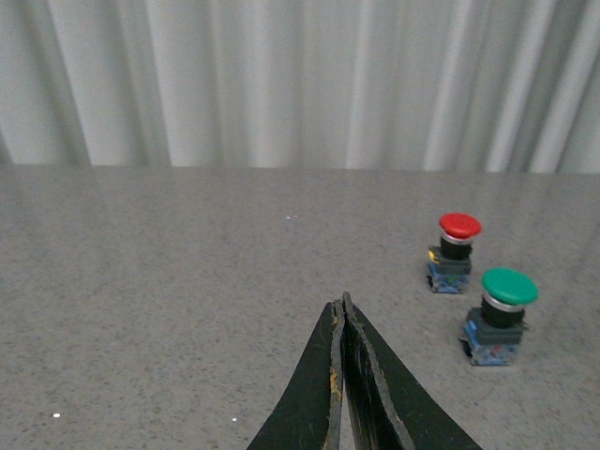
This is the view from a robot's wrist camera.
To grasp the red-capped button at column 459, row 225, the gripper must open about 4cm.
